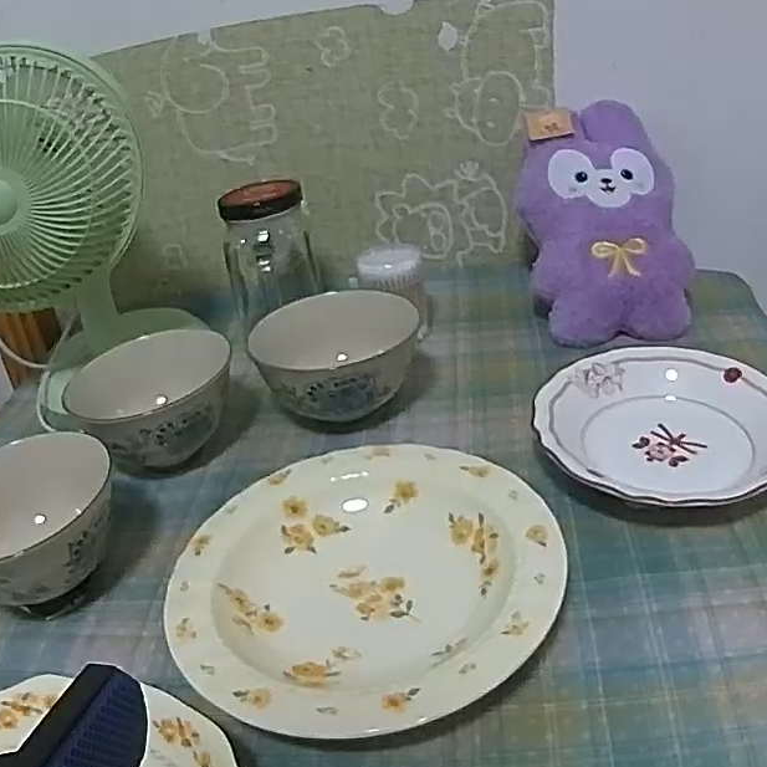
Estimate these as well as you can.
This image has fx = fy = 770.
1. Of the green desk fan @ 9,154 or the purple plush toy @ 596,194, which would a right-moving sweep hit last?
the purple plush toy
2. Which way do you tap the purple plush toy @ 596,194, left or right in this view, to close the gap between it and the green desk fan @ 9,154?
left
